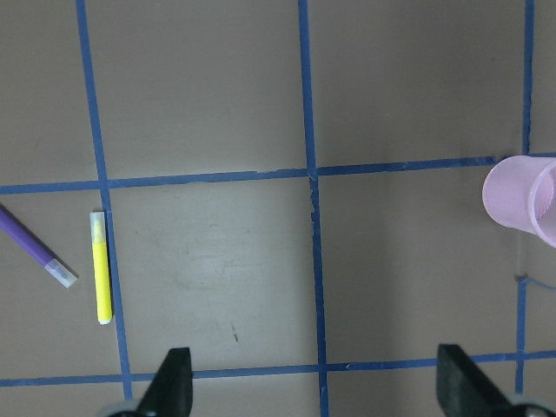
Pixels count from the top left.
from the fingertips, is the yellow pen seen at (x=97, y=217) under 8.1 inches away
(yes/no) no
